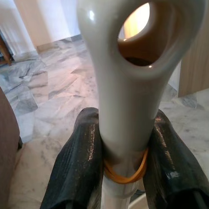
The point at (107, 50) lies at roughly 65 mm from the camera.
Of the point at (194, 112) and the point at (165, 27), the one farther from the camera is the point at (194, 112).
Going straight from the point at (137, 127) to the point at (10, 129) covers 1059 mm.
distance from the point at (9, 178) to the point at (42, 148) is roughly 302 mm
